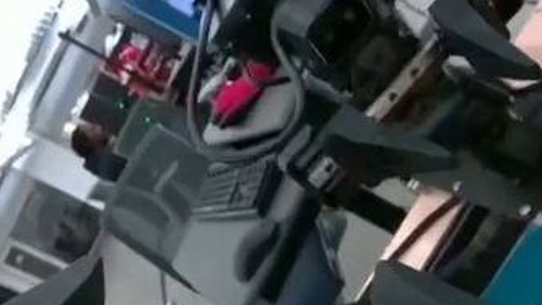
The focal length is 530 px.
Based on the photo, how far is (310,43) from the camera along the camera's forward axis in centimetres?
33.8

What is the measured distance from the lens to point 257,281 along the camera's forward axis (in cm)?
86.5

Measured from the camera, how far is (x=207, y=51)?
0.405 meters

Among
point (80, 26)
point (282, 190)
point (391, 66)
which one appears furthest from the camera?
point (80, 26)

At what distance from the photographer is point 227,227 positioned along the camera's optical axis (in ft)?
3.693

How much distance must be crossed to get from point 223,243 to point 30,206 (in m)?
3.589

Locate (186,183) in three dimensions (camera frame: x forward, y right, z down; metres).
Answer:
(1.778, -0.292, 0.106)

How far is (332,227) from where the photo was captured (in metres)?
1.694

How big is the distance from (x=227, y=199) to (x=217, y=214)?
74mm

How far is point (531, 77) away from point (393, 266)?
0.788 feet

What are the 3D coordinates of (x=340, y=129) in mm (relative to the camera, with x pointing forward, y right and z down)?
(334, 41, -13)

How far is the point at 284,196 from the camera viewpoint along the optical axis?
0.941 metres

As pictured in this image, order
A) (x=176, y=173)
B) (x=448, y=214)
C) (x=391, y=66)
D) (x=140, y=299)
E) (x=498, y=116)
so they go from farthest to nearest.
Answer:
1. (x=140, y=299)
2. (x=176, y=173)
3. (x=448, y=214)
4. (x=498, y=116)
5. (x=391, y=66)

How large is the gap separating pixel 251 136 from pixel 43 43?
12.405 ft

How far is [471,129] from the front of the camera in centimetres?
52.1

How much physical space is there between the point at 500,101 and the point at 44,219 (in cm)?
424.3

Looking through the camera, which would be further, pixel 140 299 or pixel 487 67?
pixel 140 299

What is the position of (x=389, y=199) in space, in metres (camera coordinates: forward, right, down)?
(1.502, 0.317, 0.132)

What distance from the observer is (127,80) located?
146.87 inches

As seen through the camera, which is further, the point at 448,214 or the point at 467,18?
the point at 448,214

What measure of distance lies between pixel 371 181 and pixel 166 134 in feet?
4.991

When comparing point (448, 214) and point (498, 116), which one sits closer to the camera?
point (498, 116)

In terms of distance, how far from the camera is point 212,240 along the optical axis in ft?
3.871
